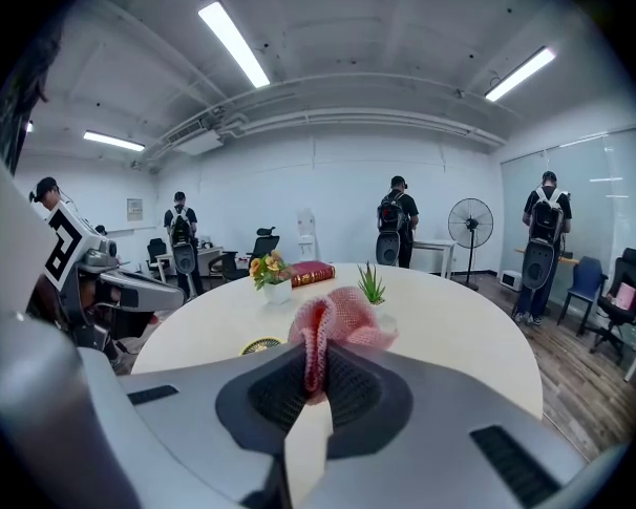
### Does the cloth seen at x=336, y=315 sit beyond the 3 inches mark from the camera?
Yes.

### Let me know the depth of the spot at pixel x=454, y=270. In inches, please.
101.0 inches.

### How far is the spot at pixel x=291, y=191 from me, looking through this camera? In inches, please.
113.8 inches.

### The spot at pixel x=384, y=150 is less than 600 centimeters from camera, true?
Yes.

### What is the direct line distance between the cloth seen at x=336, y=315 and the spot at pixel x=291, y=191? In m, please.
3.095 meters.

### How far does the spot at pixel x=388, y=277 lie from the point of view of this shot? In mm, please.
637 millimeters.

